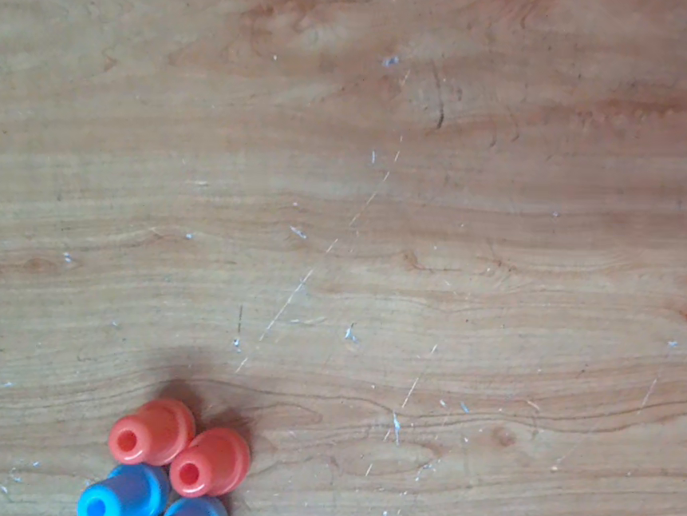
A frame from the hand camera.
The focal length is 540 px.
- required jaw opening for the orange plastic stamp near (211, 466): 0.032 metres
